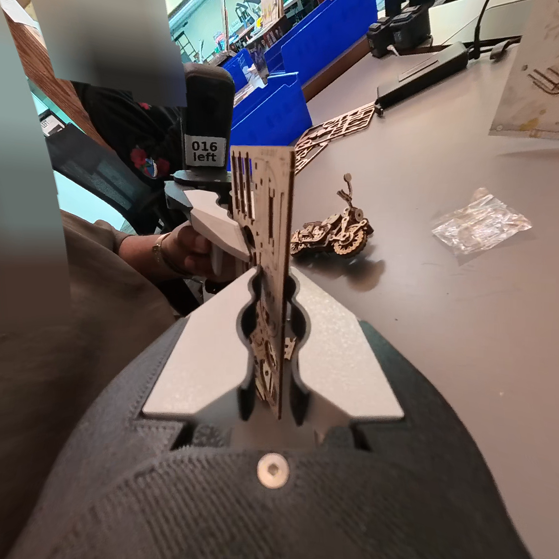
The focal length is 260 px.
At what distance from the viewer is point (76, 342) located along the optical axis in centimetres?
23.2

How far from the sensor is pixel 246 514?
42 millimetres

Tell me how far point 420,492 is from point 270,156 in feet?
0.403

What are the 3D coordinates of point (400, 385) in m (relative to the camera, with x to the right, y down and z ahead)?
(0.033, 0.029, 0.070)

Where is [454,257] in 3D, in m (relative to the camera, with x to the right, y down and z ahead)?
(0.155, -0.019, 0.235)

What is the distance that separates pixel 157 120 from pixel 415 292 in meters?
1.225

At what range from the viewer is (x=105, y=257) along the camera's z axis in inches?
12.52

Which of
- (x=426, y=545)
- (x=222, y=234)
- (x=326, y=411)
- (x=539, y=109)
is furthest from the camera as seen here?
(x=539, y=109)

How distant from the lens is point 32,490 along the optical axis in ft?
0.515

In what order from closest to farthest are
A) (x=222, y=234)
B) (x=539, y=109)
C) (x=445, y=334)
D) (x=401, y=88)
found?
(x=222, y=234) → (x=445, y=334) → (x=539, y=109) → (x=401, y=88)

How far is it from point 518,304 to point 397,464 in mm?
199

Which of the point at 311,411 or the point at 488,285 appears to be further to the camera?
the point at 488,285

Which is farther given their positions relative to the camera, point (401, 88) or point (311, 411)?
point (401, 88)

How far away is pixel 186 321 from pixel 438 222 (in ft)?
0.886

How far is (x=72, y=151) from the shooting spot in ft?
3.819

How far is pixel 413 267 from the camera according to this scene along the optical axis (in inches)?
9.85

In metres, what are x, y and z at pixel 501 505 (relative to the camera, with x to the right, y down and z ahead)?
(0.042, 0.043, 0.048)

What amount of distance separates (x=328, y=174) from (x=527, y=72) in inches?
9.65

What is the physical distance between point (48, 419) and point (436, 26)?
2.973 ft

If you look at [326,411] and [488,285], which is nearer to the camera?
[326,411]

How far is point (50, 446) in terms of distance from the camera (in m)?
0.176

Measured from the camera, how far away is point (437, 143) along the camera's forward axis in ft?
1.135

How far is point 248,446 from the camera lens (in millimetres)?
222
